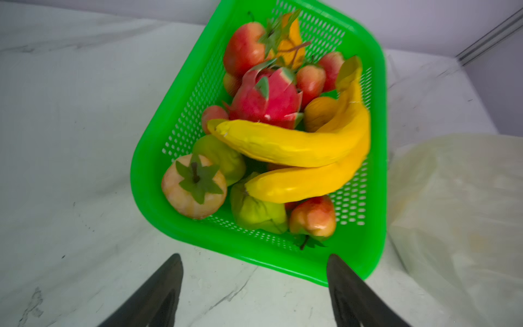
1. In the direction the gripper is pointing, how far off is the green pear at (x=255, y=210)? Answer in meters.
0.099
